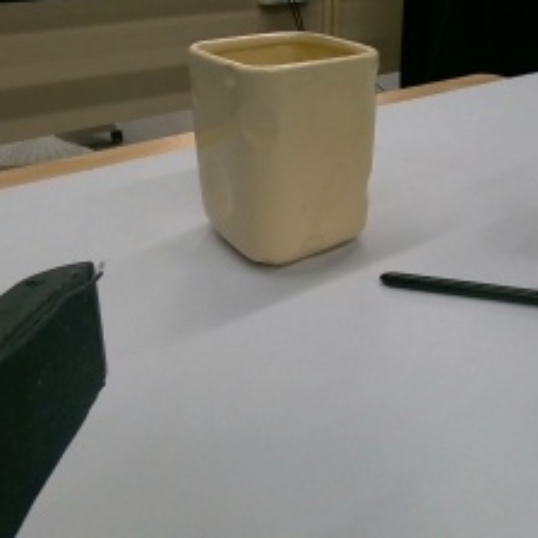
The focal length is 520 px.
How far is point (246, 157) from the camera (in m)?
0.254
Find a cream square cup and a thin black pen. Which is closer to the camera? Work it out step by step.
Cream square cup: at (282, 82), depth ≈ 23.2 cm
Thin black pen: at (464, 289), depth ≈ 26.5 cm
Comparison: 23.2 < 26.5
Closer: cream square cup
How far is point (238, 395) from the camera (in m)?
0.210
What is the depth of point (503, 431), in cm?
19.4
